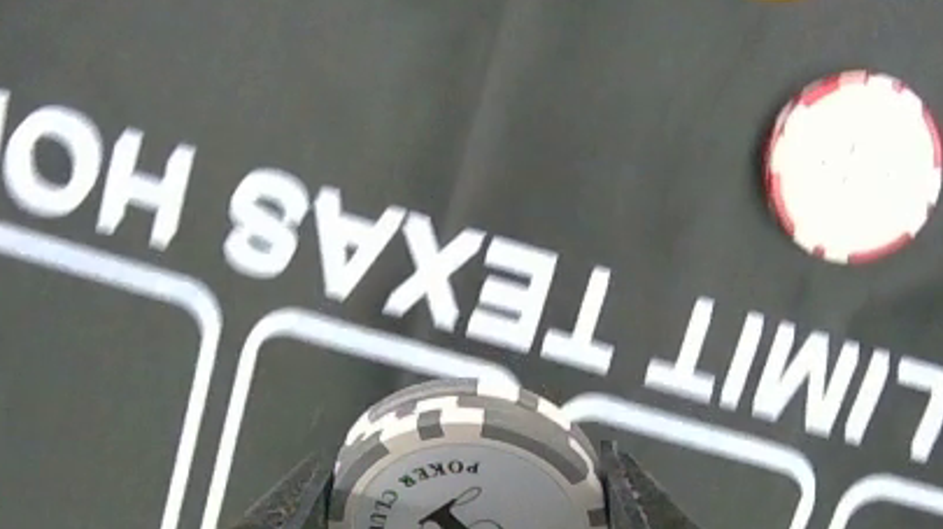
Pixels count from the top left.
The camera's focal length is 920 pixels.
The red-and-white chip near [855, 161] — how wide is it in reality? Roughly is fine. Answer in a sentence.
In reality, the red-and-white chip near [855, 161] is 4 cm wide.

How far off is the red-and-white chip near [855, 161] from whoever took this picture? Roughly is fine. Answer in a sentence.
The depth of the red-and-white chip near [855, 161] is 21 cm.

